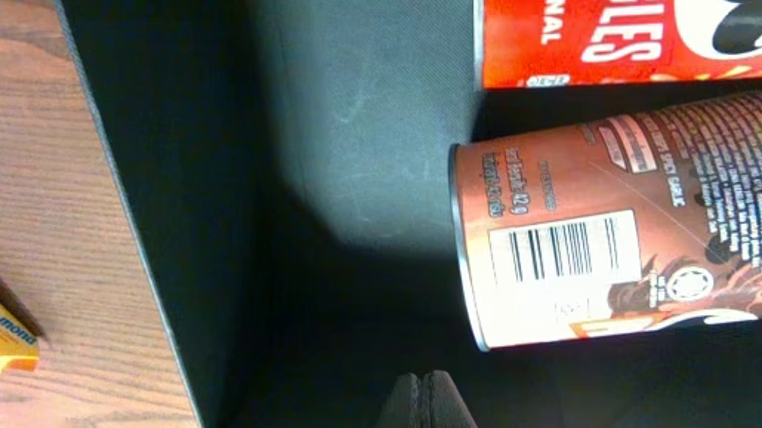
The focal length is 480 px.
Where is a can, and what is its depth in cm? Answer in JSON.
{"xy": [694, 212], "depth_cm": 11.6}
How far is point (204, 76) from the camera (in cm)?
15.6
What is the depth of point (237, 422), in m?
0.167
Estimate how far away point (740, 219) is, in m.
0.115
